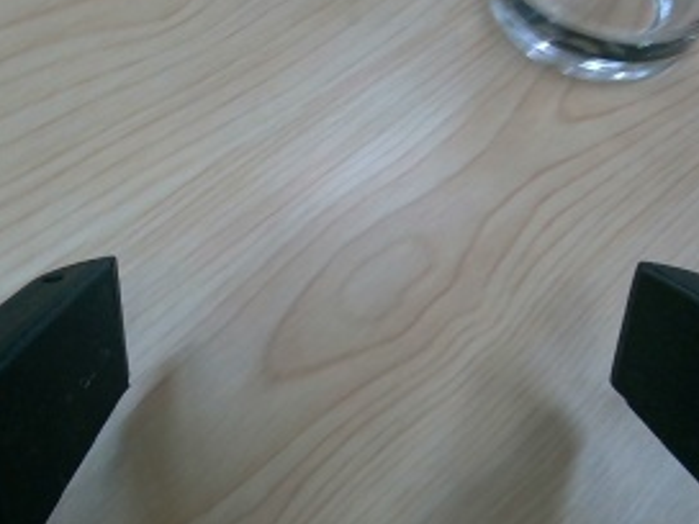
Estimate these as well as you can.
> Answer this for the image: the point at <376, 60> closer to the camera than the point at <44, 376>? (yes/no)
no
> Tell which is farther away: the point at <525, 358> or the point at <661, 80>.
the point at <661, 80>
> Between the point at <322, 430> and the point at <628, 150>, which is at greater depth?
the point at <628, 150>
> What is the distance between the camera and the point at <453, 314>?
0.116 m
